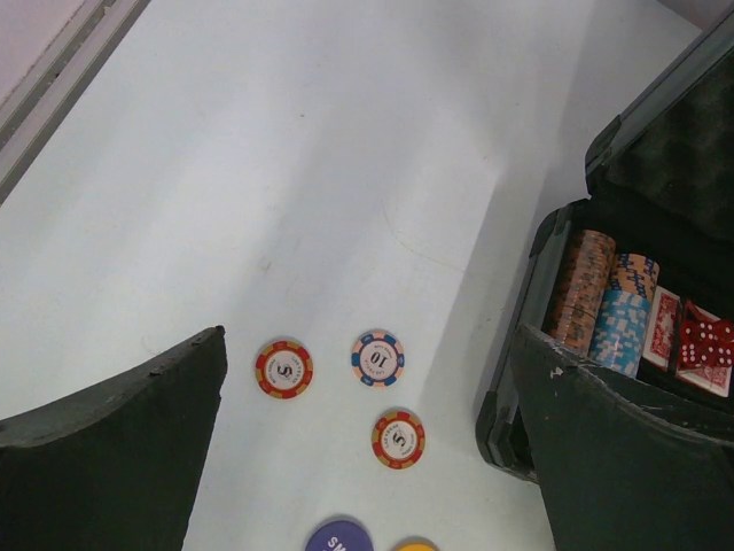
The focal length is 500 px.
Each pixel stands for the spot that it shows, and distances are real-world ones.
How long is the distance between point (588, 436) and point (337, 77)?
1.235 feet

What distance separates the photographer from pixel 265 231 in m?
0.365

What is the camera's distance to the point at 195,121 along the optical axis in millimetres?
371

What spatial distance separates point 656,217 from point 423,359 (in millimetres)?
217

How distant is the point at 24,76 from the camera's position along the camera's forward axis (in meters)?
0.348

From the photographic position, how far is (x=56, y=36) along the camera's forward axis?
361 millimetres

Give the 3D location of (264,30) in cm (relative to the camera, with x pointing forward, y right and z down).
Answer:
(40.2, -8.4, -20.0)

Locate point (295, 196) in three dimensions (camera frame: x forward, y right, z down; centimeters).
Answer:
(37.7, -5.5, -6.0)

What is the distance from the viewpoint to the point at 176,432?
111 mm

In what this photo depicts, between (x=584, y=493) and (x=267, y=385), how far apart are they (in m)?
0.270

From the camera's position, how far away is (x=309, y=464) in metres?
0.337

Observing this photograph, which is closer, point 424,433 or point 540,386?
point 540,386

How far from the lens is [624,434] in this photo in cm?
8.1

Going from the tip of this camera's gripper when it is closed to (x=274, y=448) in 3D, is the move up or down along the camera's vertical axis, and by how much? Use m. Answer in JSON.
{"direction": "down", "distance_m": 0.098}

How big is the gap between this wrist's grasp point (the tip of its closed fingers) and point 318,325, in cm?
21.4

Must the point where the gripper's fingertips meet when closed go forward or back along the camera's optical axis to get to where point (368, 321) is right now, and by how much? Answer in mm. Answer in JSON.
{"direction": "forward", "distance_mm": 221}

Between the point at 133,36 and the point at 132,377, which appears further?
the point at 133,36

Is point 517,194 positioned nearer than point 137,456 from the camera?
No

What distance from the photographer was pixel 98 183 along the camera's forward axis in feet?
1.127

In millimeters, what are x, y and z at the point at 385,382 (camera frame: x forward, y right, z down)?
(362, 14, 79)

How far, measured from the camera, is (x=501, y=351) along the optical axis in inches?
15.18

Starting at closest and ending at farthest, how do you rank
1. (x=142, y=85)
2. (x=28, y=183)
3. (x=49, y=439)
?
(x=49, y=439) < (x=28, y=183) < (x=142, y=85)

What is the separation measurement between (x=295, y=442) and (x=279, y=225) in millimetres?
156

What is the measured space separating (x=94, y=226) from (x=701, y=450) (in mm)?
361

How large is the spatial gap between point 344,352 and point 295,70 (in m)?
0.231

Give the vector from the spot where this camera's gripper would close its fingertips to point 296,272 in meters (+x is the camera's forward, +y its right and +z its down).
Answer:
(0.215, -0.052, -0.021)

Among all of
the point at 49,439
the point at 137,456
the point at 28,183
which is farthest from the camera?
the point at 28,183
